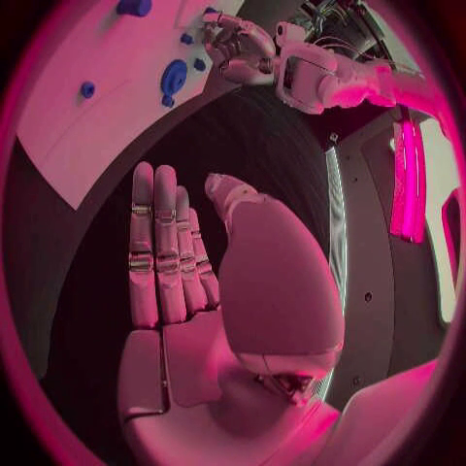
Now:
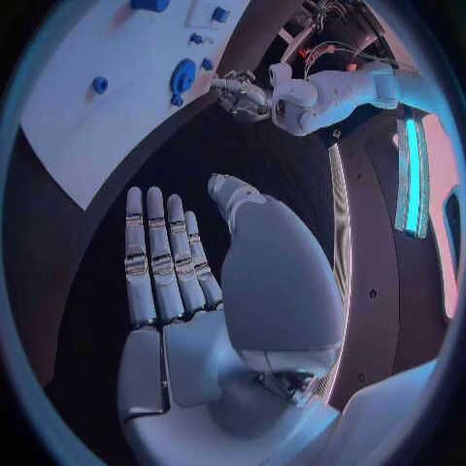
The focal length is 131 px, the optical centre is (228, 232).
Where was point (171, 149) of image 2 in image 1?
[163, 150]
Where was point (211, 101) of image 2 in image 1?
[204, 102]
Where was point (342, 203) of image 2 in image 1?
[338, 206]
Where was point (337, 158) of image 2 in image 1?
[334, 162]
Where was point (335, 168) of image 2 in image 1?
[332, 172]
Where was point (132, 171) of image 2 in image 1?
[124, 171]
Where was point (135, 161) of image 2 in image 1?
[127, 161]
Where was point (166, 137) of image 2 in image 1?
[159, 137]
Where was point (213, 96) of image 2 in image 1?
[206, 97]
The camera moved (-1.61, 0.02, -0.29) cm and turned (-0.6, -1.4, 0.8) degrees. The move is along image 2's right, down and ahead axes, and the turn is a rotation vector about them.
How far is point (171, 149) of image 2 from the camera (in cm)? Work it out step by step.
Same point in image 1: (163, 150)
Lens distortion: too large to triangulate
Depth by eye ≈ 31.8 cm
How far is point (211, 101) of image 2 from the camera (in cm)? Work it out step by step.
Same point in image 1: (204, 102)
Lens distortion: too large to triangulate
Depth by eye ≈ 39.4 cm
